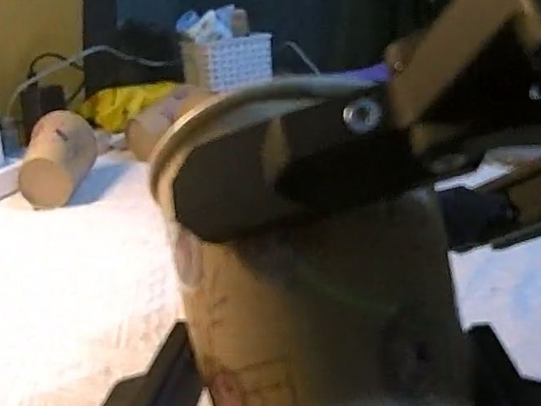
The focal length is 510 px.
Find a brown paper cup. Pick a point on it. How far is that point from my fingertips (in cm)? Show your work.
Where the fingertips would meet: pixel (329, 340), depth ≈ 13.1 cm
Brown paper cup: pixel (326, 331), depth ≈ 8.7 cm
Forward = object depth − fingertip depth = 8.7 − 13.1 = -4.4 cm
Right of the fingertips ≈ -0.1 cm
Down from the fingertips ≈ -1.3 cm
Distance = √(forward² + right² + down²) = √((-4.4)² + (-0.1)² + (-1.3)²) = 4.6 cm
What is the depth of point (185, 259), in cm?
10.0
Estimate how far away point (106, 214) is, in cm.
38.8
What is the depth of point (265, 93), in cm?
10.0
